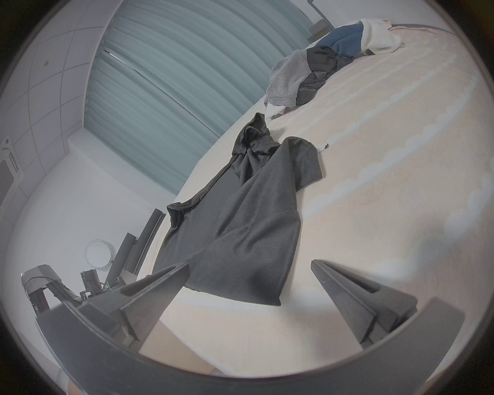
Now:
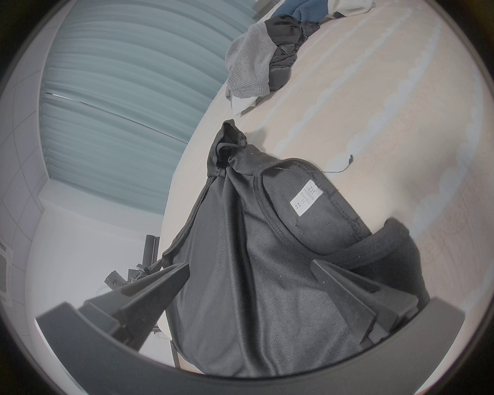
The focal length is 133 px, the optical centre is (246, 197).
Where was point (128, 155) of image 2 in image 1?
[163, 131]
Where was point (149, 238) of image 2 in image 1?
[156, 212]
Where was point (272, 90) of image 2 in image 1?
[297, 104]
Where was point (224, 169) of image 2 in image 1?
[246, 148]
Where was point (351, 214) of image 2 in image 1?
[318, 174]
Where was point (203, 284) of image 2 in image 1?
[200, 233]
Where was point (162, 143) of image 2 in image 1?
[198, 130]
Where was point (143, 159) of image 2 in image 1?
[176, 140]
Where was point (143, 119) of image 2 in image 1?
[187, 104]
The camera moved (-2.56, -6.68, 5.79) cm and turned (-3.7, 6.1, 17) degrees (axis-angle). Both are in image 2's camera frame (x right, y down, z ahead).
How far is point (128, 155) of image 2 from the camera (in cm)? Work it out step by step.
Same point in image 1: (163, 131)
Lens distortion: too large to triangulate
Depth by eye ≈ 132.4 cm
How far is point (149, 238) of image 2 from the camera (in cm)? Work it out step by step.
Same point in image 1: (156, 212)
Lens distortion: too large to triangulate
Depth by eye ≈ 196.5 cm
